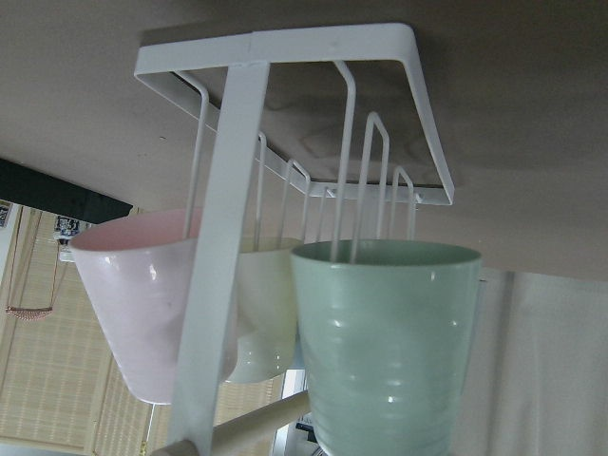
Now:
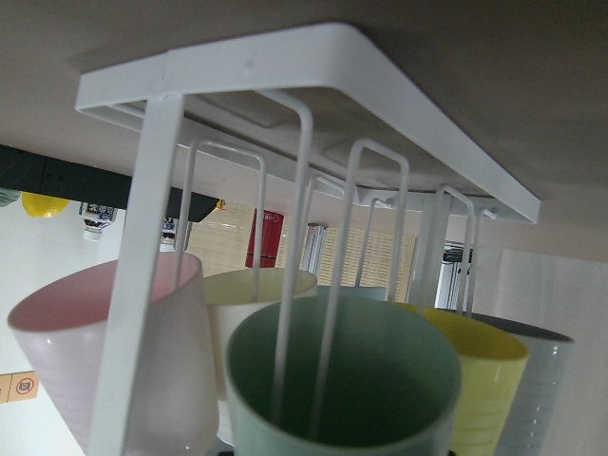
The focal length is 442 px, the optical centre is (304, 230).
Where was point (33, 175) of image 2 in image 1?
out of view
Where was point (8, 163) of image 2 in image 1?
out of view
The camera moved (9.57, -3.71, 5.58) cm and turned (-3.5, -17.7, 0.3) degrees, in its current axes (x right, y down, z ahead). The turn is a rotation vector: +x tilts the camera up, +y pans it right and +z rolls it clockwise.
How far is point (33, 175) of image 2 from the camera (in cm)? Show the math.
Match in image 1: out of view, so can't triangulate
Estimated depth ~ 51.9 cm
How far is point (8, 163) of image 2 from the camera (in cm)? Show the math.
Match in image 1: out of view, so can't triangulate
Estimated depth ~ 49.6 cm
